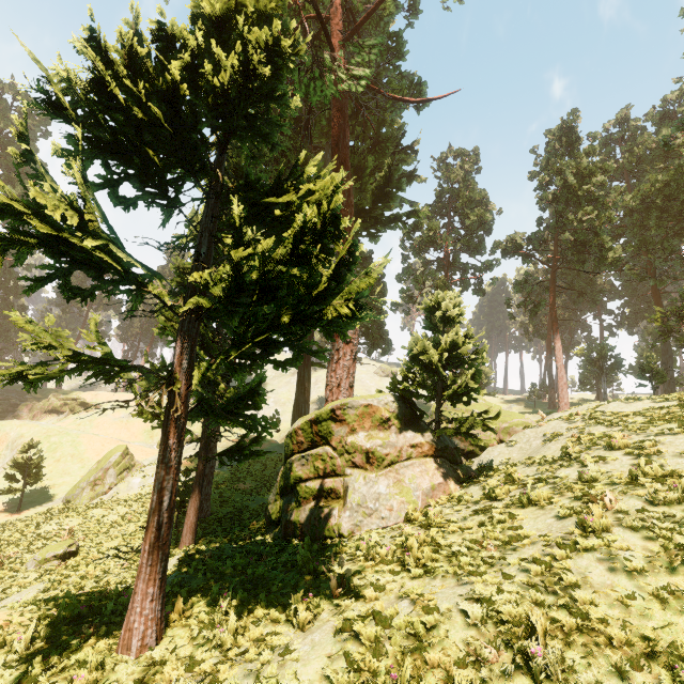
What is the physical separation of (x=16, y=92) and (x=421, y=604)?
84310mm

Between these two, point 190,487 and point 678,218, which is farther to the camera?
point 678,218

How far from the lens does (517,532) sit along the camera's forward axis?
7871 millimetres

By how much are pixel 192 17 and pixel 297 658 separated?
1325 cm

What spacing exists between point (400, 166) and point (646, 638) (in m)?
30.0

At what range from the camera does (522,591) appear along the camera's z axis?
5.62 meters

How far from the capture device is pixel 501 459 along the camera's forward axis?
16484 millimetres

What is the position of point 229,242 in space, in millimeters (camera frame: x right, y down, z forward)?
(-2118, -1878, 6426)

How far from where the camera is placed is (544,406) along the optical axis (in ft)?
162

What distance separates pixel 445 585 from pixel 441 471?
6.97m

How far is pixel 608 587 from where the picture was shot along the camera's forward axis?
541 centimetres

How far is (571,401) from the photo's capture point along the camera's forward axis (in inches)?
2148

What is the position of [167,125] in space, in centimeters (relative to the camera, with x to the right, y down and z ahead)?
(-376, -466, 736)

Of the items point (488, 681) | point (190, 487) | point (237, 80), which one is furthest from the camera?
point (190, 487)

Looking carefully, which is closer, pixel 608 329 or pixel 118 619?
pixel 118 619

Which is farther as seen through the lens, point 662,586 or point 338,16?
point 338,16

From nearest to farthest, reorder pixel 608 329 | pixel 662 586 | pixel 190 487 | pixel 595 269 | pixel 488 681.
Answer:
pixel 488 681 → pixel 662 586 → pixel 190 487 → pixel 595 269 → pixel 608 329

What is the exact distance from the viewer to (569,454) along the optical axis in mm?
11633

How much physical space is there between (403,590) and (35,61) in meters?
11.9

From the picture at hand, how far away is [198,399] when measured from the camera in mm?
10648

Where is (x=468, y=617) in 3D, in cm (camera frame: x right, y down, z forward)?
(203, 440, 547)

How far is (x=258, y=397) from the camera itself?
11320 millimetres

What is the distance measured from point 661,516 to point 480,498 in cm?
496
